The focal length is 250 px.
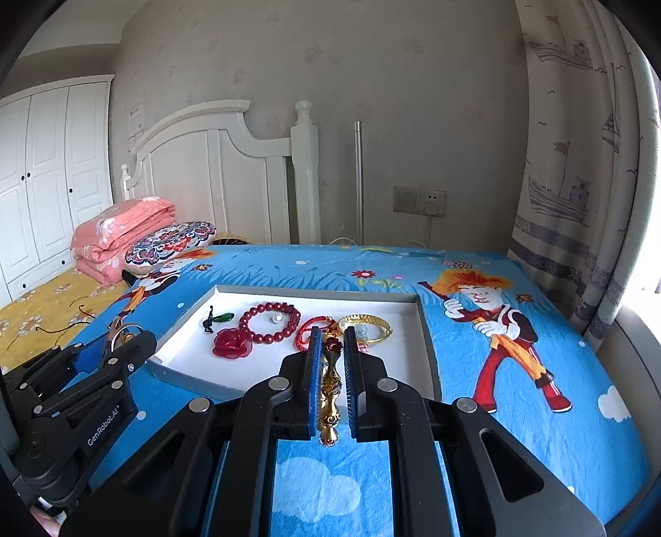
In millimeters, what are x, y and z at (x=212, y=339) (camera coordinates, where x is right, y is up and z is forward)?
(-151, -83, 287)

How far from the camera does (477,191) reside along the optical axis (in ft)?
2.285

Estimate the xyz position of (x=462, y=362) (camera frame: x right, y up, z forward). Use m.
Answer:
(0.143, -0.097, 0.242)

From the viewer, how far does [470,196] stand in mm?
711

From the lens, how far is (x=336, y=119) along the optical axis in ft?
2.505

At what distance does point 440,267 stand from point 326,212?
55.1 cm

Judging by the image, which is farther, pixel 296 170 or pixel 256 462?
pixel 296 170

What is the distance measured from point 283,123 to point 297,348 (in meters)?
0.865

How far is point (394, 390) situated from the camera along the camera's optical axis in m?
0.072

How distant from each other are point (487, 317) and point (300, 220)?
71.9 centimetres

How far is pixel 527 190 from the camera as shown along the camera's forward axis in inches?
17.62

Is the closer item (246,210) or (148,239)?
(148,239)

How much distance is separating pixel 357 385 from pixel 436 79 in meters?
0.893

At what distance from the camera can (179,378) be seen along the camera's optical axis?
0.666 feet

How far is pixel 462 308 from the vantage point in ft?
1.097

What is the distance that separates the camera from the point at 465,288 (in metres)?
0.380

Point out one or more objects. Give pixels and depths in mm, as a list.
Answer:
- beads (271, 322): 320 mm

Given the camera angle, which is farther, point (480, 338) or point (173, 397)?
point (480, 338)
